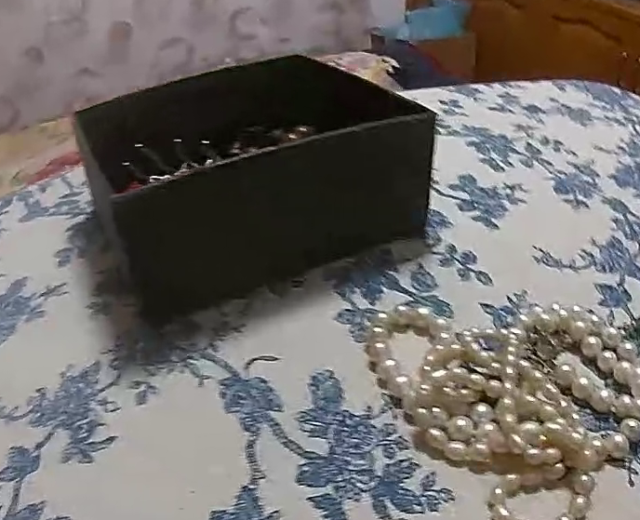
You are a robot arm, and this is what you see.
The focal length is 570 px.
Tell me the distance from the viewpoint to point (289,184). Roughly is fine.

Roughly 8 inches from the viewpoint.

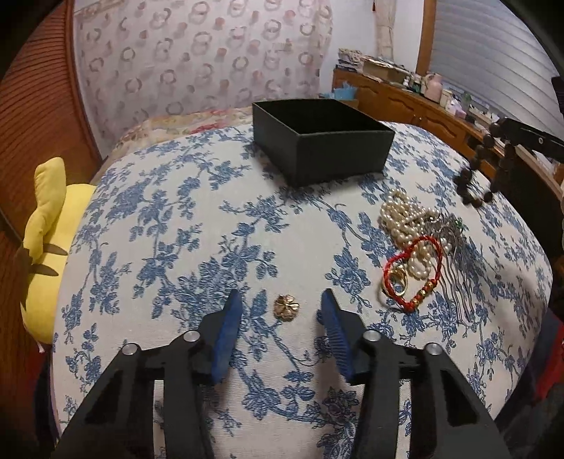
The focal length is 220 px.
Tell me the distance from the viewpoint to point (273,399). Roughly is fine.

Roughly 4 inches from the viewpoint.

